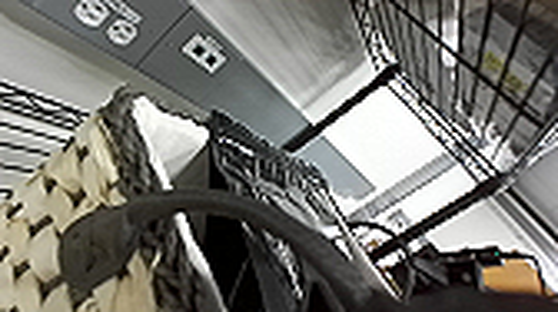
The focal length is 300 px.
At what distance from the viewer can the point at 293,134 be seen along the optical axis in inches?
30.15

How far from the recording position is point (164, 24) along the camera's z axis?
1.341 feet

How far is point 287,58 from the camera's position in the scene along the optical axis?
2.036 feet

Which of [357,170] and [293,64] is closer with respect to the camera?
[293,64]

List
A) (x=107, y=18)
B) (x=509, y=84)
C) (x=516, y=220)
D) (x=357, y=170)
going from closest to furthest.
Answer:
1. (x=509, y=84)
2. (x=107, y=18)
3. (x=357, y=170)
4. (x=516, y=220)

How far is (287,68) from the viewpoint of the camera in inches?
25.30

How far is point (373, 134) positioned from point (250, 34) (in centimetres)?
65.2

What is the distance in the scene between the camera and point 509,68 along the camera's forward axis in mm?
276

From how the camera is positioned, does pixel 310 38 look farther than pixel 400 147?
No

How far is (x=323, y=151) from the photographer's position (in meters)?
0.860

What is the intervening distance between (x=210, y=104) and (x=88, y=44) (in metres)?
0.210

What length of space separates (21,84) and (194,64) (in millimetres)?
246

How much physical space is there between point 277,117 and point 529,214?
3782mm

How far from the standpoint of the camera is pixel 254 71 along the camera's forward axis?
54.3 centimetres

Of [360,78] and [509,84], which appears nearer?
[509,84]

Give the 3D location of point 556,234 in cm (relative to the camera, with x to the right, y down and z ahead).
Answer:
(292.9, 72.7, 307.7)

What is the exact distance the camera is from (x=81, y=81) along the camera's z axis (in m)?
0.467

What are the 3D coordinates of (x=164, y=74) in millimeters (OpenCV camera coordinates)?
(-176, -143, 472)

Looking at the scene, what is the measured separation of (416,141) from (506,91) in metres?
1.030

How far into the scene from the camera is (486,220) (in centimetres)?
333.3

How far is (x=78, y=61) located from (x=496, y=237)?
158.94 inches

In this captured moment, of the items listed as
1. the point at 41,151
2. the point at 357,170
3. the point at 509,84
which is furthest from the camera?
the point at 357,170

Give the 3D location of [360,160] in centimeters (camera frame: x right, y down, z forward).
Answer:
(34.1, -1.3, 119.0)
